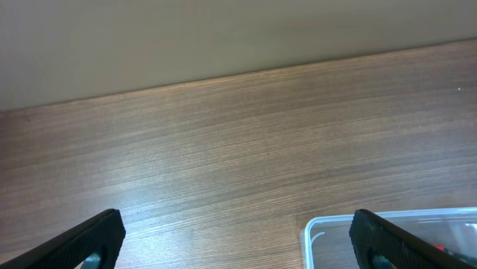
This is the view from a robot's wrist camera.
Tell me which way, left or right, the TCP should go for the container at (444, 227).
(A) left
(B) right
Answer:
(B)
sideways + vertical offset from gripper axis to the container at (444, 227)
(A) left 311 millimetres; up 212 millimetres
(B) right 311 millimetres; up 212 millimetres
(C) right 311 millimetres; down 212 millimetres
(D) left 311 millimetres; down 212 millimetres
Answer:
(C)
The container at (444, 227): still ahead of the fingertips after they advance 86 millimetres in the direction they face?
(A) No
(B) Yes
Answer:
(B)
